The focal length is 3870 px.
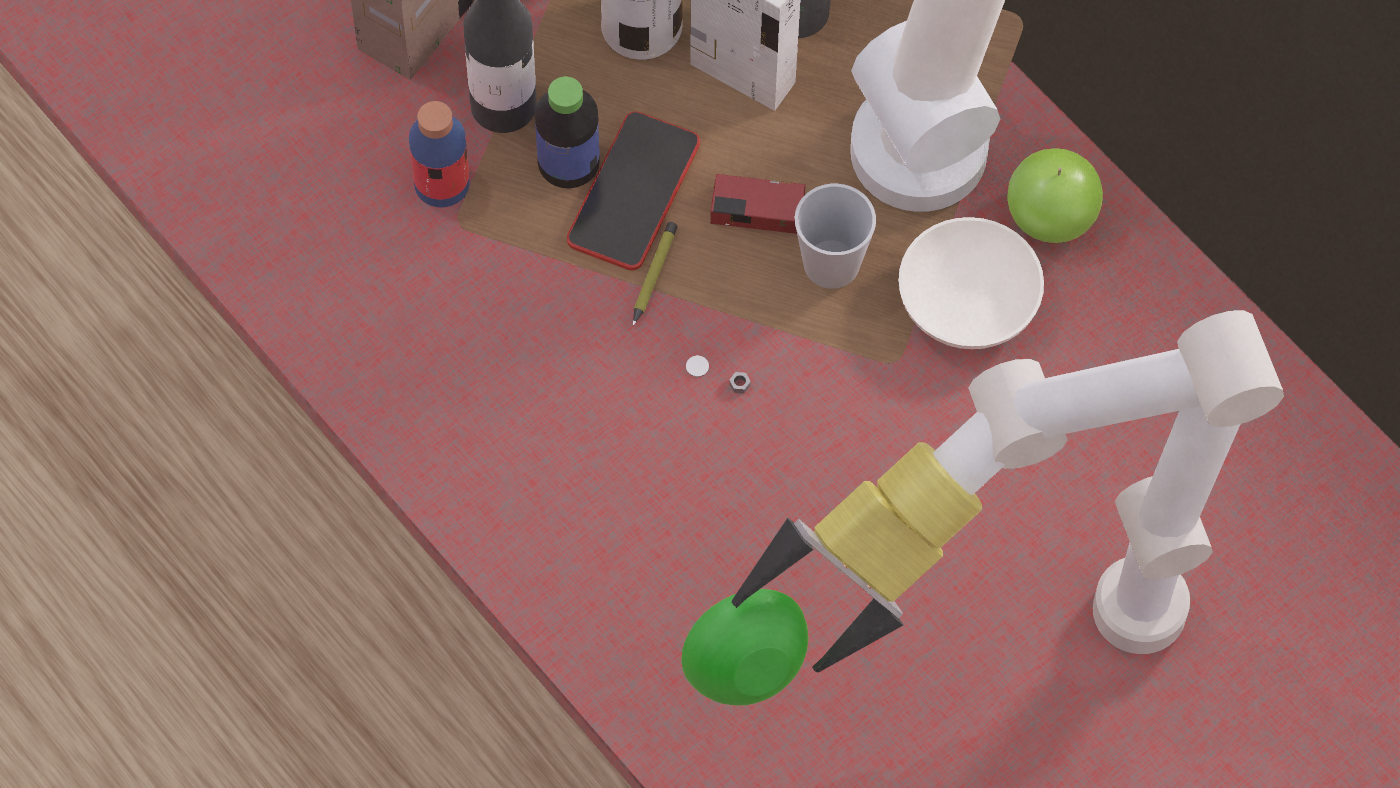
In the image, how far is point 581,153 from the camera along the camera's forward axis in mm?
3406

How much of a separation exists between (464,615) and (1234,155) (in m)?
0.996

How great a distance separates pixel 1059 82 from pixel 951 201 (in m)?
0.822

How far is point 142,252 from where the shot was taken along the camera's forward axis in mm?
4485

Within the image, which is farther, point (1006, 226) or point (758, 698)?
point (1006, 226)

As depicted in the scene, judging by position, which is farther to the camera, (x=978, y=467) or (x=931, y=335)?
(x=931, y=335)

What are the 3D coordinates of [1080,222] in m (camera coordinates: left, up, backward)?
(-0.333, 0.150, -3.386)

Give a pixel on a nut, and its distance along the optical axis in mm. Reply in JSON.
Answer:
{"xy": [739, 377], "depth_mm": 3371}

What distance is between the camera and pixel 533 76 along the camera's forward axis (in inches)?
135.23

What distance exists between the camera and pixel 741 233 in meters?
3.438

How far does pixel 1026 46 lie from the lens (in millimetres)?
4240

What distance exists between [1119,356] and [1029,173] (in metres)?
0.179

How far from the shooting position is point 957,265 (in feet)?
11.224

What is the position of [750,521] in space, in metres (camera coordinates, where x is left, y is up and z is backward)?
(-0.043, -0.109, -3.316)

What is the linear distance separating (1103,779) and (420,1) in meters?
0.910

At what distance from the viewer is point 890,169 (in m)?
3.428

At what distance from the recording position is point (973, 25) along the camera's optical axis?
3231mm

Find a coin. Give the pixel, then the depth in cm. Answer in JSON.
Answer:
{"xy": [697, 366], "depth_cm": 337.8}
